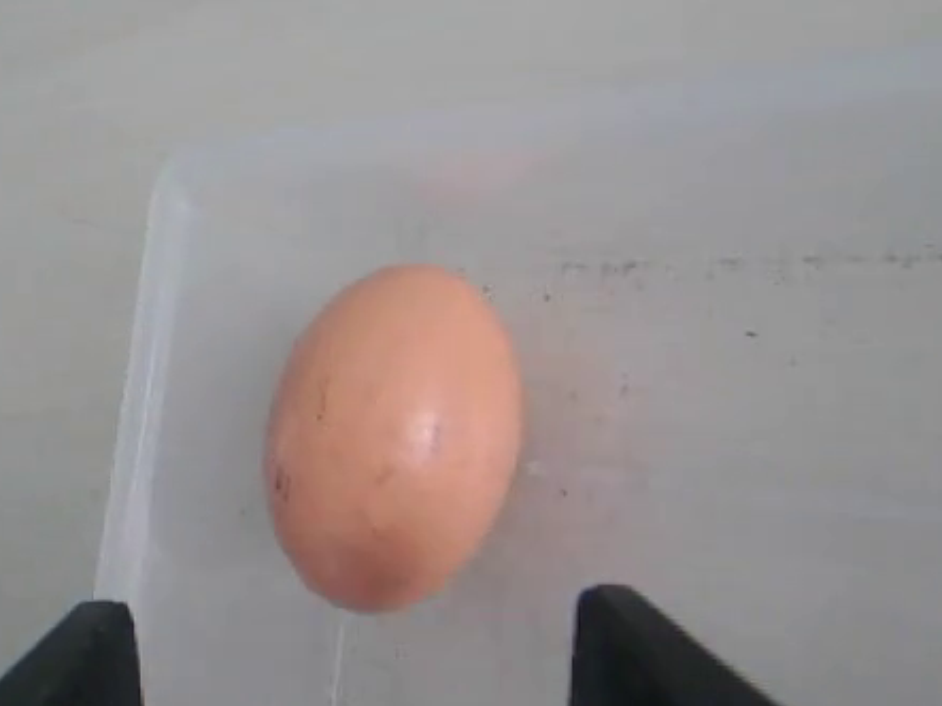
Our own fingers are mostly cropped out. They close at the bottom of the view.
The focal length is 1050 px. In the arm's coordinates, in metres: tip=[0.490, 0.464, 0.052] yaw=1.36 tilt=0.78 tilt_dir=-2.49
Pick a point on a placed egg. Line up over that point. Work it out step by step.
Placed egg: pixel (396, 409)
Where the gripper would land: (593, 626)
Gap right in the image ≈ -0.013 m
Gap up in the image ≈ 0.034 m
Image right, in the arm's axes = (cos(yaw), sin(yaw)) = (cos(1.36), sin(1.36)) = (0.209, 0.978)
Image up, in the arm's axes = (-sin(yaw), cos(yaw)) = (-0.978, 0.209)
Move = gap right × image right + gap up × image up = -0.013 × (0.209, 0.978) + 0.034 × (-0.978, 0.209) = (-0.036, -0.006) m
New position = tip + move = (0.490, 0.464) + (-0.036, -0.006) = (0.454, 0.458) m
Length of the move = √((-0.036)² + (-0.006)²) = 0.036 m
Already lined up (within 0.02 m)? 0.036 ≥ 0.02, so no
